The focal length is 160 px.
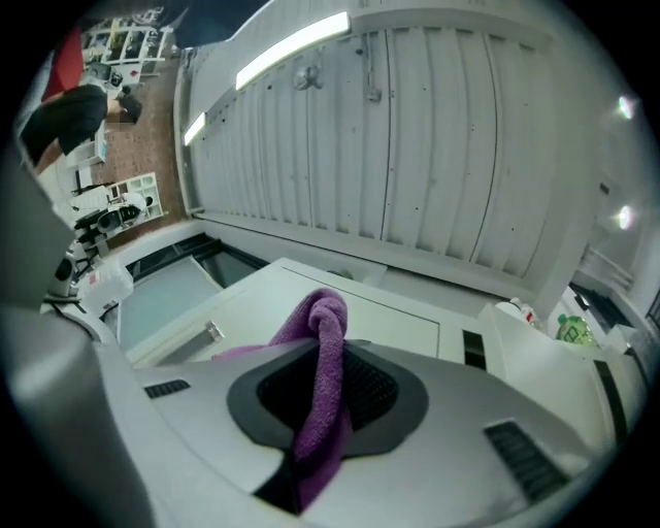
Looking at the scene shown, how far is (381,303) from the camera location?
194 mm

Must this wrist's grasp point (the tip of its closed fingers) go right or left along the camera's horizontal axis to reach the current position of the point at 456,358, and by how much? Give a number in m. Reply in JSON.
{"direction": "right", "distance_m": 0.133}

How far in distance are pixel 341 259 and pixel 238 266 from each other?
4.777 feet

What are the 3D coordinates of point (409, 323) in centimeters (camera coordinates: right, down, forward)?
(9.2, 7.2, 16.3)

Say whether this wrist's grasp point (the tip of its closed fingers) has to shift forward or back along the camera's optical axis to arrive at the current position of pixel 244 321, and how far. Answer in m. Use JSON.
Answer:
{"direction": "forward", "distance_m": 0.060}

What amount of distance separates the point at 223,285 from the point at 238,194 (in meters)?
1.38

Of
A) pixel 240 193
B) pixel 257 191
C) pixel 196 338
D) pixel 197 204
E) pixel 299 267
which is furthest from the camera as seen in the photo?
pixel 197 204

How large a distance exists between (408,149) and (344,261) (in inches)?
36.96

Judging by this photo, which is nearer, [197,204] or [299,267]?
[299,267]

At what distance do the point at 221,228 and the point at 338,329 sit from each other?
2.84 meters

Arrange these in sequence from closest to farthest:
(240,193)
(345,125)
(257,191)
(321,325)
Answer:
(321,325) → (345,125) → (257,191) → (240,193)

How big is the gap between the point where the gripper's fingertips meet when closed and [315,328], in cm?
0.7

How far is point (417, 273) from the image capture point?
1.06m

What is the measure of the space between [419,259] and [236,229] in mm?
2175

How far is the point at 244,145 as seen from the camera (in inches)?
61.91

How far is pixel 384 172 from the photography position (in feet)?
3.34

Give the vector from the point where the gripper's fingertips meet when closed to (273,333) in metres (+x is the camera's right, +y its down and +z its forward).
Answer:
(-0.055, 0.025, 0.048)

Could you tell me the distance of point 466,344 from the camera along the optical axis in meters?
0.13

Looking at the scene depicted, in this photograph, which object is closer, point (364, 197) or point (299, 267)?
point (299, 267)

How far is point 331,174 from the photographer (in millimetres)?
1235

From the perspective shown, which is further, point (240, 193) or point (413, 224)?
point (240, 193)

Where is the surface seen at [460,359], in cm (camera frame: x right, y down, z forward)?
(13.0, 9.8, 11.3)

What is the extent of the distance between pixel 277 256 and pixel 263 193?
0.84 metres

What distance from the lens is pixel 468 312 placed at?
2.344ft

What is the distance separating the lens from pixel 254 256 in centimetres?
191.5

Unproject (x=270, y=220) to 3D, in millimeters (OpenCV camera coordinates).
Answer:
(-778, -534, 1890)

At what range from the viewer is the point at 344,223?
136.8cm
